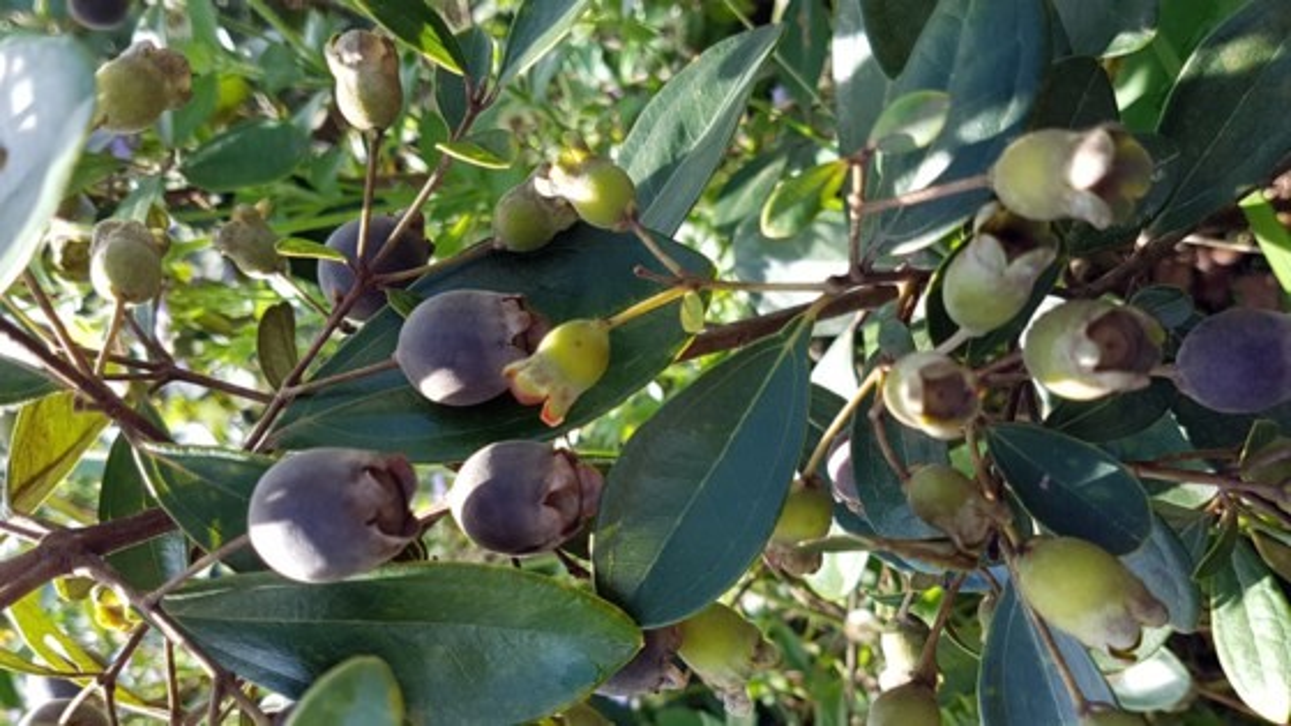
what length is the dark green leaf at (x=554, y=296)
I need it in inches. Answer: 1.9 inches.
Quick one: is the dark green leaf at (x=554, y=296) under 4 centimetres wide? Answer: Yes.
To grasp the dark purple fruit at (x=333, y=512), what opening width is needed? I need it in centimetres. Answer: 1.2 centimetres.
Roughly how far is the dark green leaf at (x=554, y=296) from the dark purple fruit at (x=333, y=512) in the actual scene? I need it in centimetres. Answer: 4.5 centimetres.
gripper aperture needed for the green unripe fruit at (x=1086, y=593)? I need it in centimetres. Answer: 0.8 centimetres.
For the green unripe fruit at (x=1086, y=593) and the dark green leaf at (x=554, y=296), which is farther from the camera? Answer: The dark green leaf.
